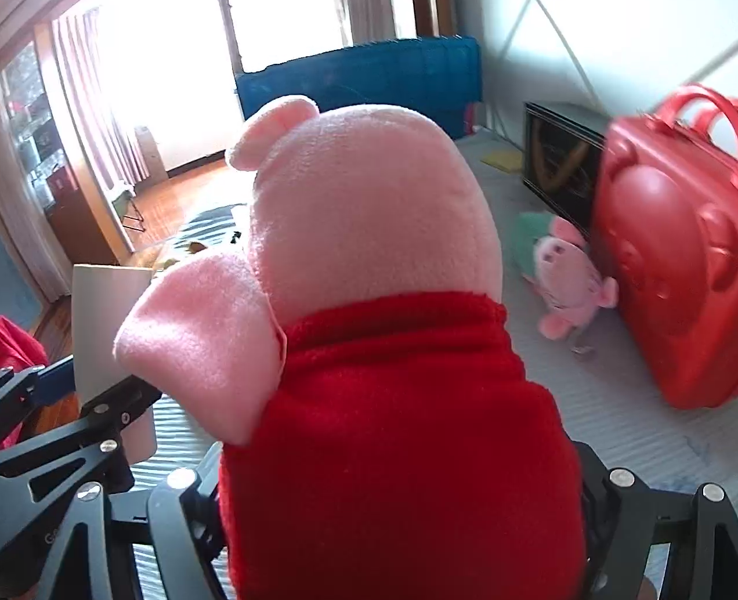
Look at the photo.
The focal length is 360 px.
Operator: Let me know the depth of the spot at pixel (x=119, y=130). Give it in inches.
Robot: 126.2 in
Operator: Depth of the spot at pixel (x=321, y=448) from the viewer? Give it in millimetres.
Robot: 63 mm
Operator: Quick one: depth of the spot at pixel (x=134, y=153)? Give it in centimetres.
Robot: 352.7 cm
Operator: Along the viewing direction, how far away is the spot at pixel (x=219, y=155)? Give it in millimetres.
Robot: 4105 mm
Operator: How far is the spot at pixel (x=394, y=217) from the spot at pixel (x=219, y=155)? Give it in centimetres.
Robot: 485.1 cm
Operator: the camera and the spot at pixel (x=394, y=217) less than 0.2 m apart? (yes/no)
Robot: yes
